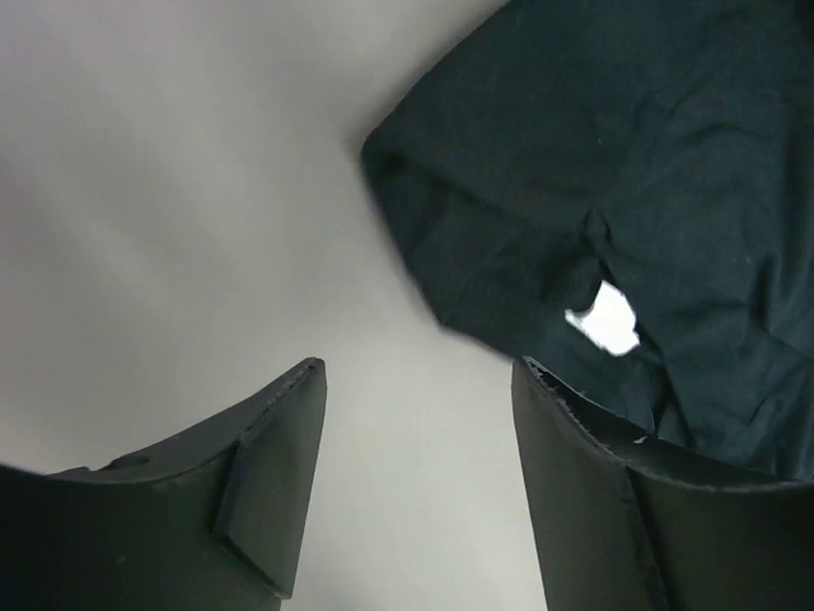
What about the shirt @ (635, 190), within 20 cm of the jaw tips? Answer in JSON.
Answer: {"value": true}
